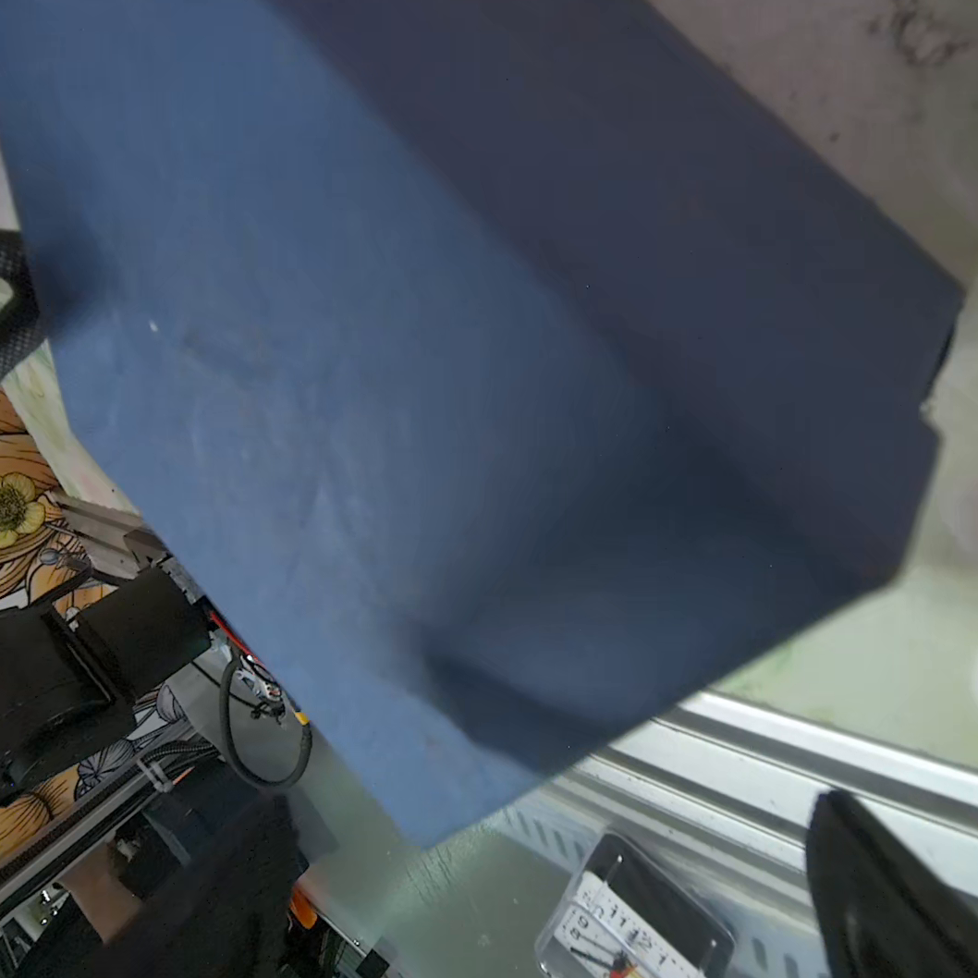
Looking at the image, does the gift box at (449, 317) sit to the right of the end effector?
no
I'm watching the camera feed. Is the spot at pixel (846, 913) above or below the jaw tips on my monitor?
below
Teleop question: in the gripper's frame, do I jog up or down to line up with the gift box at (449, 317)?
up
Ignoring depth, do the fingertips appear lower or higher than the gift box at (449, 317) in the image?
lower
